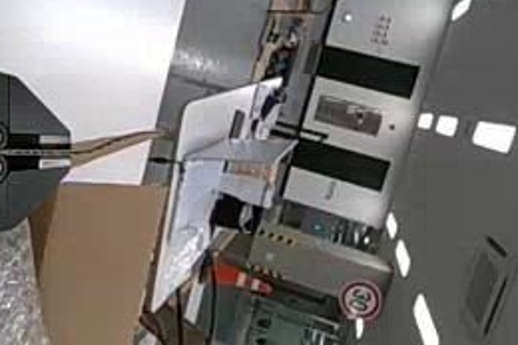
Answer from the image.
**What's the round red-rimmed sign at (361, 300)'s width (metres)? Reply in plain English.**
Maybe 0.46 meters.

